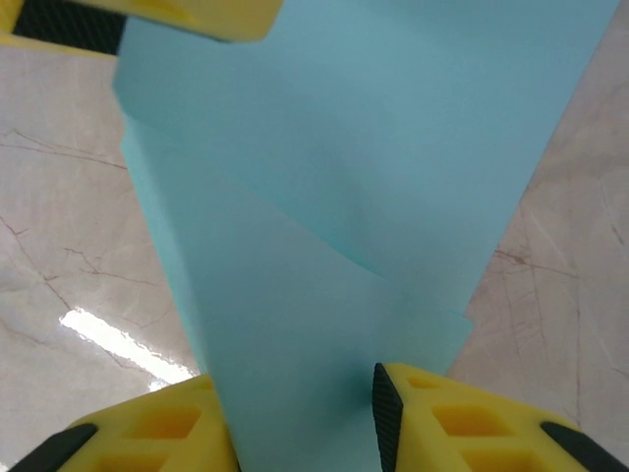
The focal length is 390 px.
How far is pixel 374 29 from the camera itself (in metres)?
0.091

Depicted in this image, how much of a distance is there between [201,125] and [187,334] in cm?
5.4

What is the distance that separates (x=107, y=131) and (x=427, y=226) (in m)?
0.085

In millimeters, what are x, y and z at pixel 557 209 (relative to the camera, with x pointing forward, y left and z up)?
(92, -60, 7)

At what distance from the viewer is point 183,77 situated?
0.095 meters

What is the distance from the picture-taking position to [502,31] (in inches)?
3.53

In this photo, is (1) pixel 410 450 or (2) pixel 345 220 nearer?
(1) pixel 410 450

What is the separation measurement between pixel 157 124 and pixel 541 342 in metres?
0.109

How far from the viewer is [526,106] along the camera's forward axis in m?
0.091

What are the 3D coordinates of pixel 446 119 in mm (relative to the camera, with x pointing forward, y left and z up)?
(91, -32, 28)

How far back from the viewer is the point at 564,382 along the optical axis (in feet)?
0.309

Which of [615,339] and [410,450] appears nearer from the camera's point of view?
[410,450]

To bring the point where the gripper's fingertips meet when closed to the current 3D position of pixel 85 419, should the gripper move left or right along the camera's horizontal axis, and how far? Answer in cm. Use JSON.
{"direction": "left", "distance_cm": 4.0}

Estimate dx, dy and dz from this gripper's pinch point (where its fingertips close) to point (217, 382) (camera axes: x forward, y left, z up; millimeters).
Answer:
(-14, 20, 6)

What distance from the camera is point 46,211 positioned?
10.2 centimetres

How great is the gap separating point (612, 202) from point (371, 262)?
0.059 metres

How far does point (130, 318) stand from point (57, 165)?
0.044m

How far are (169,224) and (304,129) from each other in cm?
4.1

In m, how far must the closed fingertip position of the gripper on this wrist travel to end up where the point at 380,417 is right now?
0.017

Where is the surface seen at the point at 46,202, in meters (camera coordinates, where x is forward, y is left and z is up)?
(0.101, 0.070, 0.009)

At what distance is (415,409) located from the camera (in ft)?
0.218

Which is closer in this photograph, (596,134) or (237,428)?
(237,428)

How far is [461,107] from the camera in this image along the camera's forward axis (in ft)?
0.297

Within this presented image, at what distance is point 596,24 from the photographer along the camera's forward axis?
90 mm
